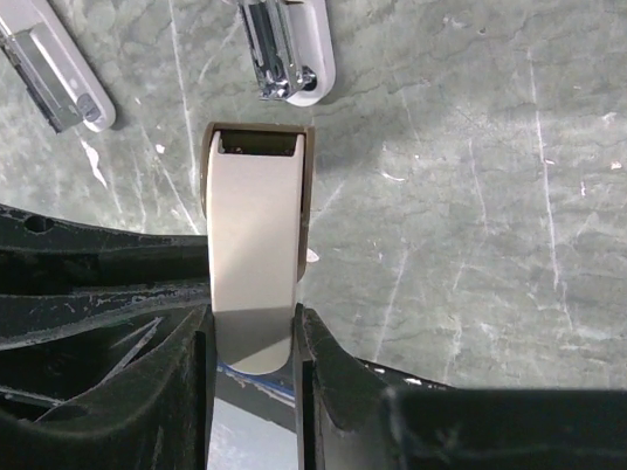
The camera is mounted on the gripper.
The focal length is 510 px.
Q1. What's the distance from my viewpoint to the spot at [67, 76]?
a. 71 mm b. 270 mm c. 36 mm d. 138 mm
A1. b. 270 mm

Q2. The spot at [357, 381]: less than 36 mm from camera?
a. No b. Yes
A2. a. No

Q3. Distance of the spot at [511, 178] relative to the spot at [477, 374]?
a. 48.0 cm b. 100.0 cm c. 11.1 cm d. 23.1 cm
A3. c. 11.1 cm

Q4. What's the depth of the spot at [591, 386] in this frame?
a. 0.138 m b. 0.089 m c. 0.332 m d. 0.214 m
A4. d. 0.214 m

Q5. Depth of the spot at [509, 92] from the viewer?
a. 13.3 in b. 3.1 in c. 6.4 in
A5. c. 6.4 in

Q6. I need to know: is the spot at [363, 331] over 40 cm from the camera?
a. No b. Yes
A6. a. No

